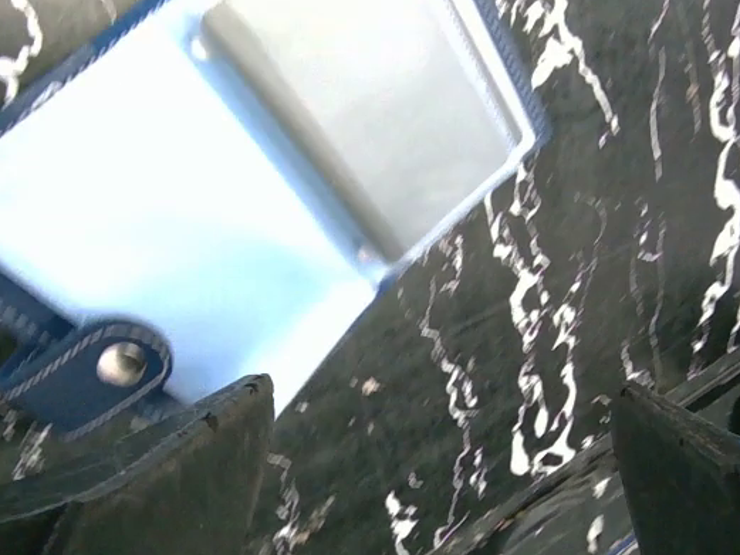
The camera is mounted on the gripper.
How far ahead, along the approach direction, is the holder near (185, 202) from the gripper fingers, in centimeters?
Approximately 3.6 cm
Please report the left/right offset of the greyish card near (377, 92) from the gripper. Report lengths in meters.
0.017 m left
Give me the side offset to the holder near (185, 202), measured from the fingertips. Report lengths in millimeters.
63 mm left
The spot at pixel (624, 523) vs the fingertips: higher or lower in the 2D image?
Lower
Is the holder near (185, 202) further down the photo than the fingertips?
No
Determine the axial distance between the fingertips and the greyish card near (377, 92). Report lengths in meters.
Approximately 0.073 m
